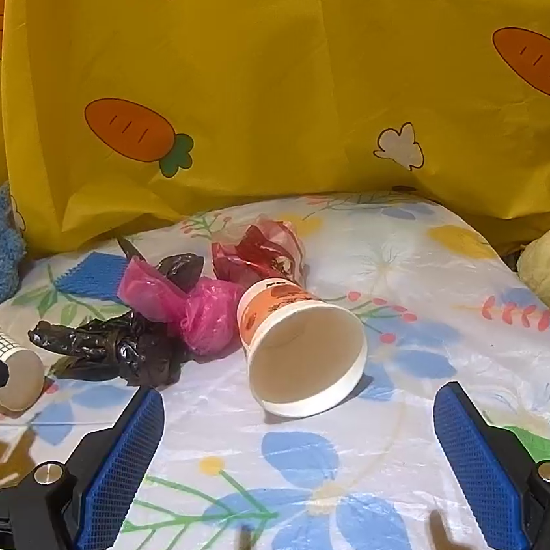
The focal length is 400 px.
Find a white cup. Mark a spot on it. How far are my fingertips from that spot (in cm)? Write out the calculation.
Where the fingertips would meet: pixel (299, 400), depth ≈ 12.9 cm
White cup: pixel (304, 346), depth ≈ 21.5 cm
Forward = object depth − fingertip depth = 21.5 − 12.9 = 8.6 cm
Right of the fingertips ≈ 0.3 cm
Down from the fingertips ≈ -0.6 cm
Total distance = √(forward² + right² + down²) = √(8.6² + 0.3² + (-0.6)²) = 8.6 cm
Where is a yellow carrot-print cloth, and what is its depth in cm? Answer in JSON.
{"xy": [536, 47], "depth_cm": 38.3}
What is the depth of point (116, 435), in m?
0.086
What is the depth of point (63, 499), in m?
0.065
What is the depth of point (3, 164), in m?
0.462
